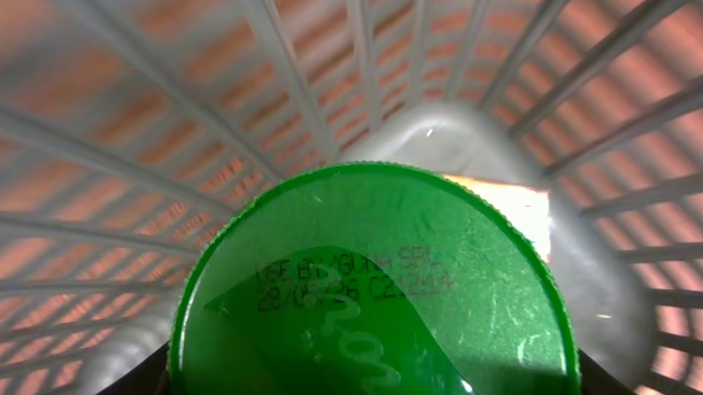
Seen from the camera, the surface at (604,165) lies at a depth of 199 mm.
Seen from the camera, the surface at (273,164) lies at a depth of 209 mm.
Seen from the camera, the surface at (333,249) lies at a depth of 69 mm.
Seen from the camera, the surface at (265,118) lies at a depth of 169 mm.
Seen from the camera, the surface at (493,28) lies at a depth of 183 mm.
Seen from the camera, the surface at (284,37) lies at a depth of 133 mm.
